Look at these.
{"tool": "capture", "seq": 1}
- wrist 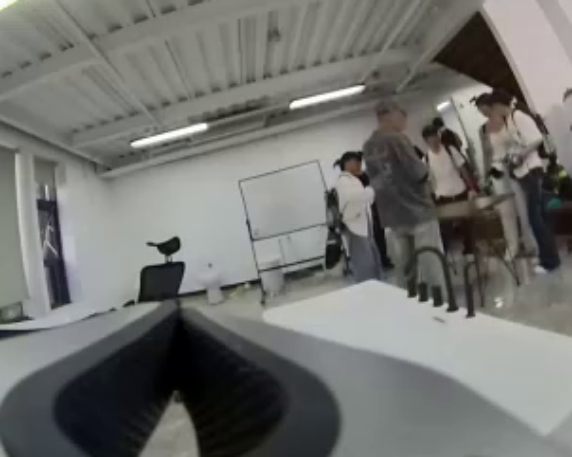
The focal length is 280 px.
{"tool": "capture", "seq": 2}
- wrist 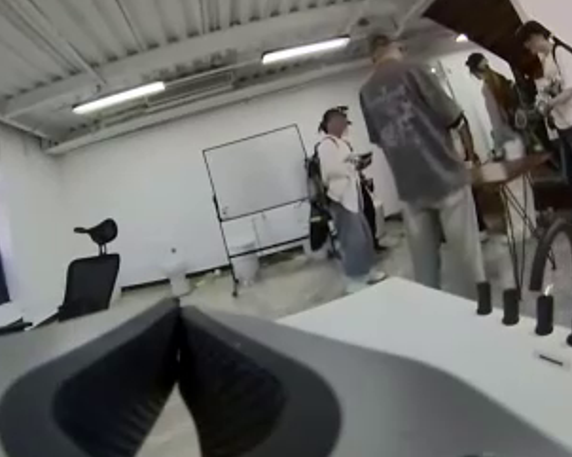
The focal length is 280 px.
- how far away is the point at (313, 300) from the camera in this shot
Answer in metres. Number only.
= 2.76
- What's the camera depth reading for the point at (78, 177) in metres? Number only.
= 3.56
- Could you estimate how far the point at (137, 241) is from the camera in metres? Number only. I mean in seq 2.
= 3.88
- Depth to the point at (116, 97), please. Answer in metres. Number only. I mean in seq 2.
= 2.54
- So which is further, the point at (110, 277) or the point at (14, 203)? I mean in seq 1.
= point at (110, 277)
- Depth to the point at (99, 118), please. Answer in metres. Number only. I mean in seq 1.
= 3.05
